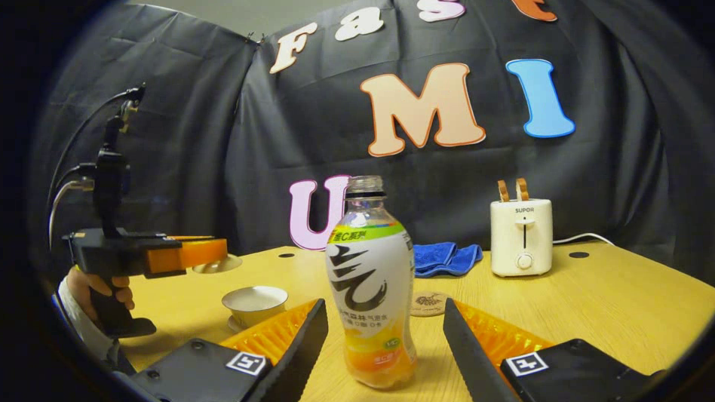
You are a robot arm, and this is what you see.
From the viewpoint of this photo, pixel (507, 356) is seven centimetres away.
Of the pair the uncovered teacup at (256, 300) and the white toaster at (521, 236), the one farther out is the white toaster.
Pixel (260, 100) sits one hundred two centimetres from the camera.
From the lens, pixel (274, 202) is about one hundred centimetres away.
The straight-line distance between the white toaster at (521, 236) and pixel (500, 345) is forty centimetres.
Pixel (536, 160) appears at a camera distance of fifty-seven centimetres.
Taking depth into account, pixel (260, 100) and the uncovered teacup at (256, 300) are one hundred seven centimetres apart.
